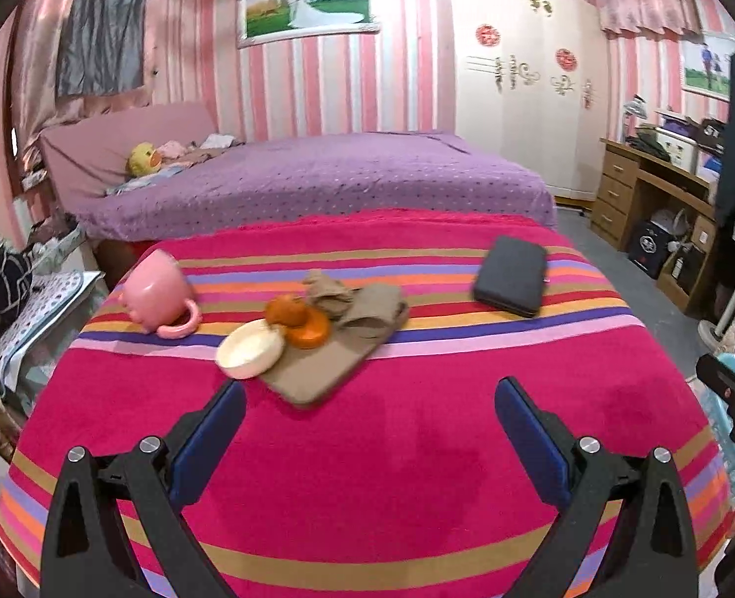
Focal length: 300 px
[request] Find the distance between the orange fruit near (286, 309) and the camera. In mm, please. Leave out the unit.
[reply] 250
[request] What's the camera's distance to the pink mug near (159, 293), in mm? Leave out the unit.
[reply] 259
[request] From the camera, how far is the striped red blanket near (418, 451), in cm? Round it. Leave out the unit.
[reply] 18
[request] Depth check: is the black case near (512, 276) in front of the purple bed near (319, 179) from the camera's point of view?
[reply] yes
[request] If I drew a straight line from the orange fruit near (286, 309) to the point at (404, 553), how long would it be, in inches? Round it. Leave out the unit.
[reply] 8
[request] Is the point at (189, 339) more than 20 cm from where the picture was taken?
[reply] yes
